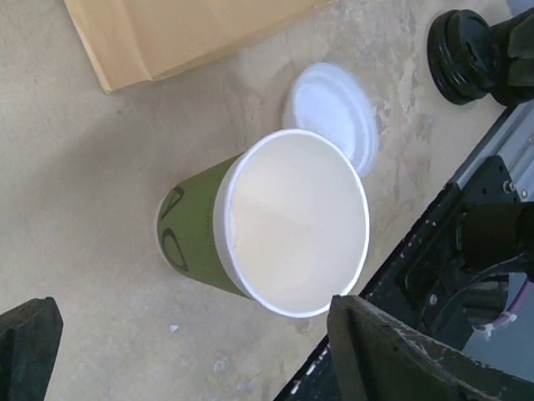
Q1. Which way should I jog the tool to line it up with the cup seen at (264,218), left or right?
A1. I'd say right.

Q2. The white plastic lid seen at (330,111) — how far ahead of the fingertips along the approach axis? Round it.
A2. Looks like 25 cm.

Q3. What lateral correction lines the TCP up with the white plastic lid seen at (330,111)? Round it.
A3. 10 cm right to line up with the white plastic lid seen at (330,111).

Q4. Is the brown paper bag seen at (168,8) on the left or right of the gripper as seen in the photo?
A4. left

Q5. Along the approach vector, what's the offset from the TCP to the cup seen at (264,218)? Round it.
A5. About 13 cm.

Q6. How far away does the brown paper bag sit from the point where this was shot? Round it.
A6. The camera is 21 cm from the brown paper bag.

